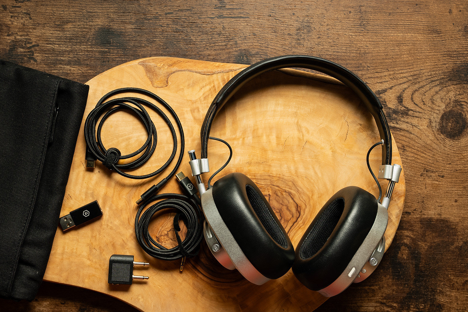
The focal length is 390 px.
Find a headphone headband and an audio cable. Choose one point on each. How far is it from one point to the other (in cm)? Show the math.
Headphone headband: pixel (305, 64), depth ≈ 34.3 cm
Audio cable: pixel (145, 148), depth ≈ 36.9 cm
Difference in the image plane ≈ 16.2 cm
Depth difference = 36.9 − 34.3 = 2.6 cm
Distance = √(difference in the image plane² + depth difference²) = √(16.2² + 2.6²) = 16.4 cm
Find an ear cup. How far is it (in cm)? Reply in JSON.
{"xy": [253, 225], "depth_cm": 29.2}
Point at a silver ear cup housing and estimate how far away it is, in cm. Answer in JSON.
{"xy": [227, 243], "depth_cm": 29.9}
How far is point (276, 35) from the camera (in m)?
0.423
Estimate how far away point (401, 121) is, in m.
0.414
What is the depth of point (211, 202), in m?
0.308
